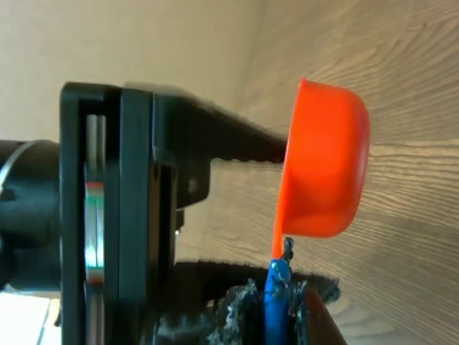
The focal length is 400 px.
> what depth is the orange scoop at [326, 164] at
roughly 5.3 inches
> Quick question, how long is the orange scoop at [326, 164]?
roughly 2.2 inches
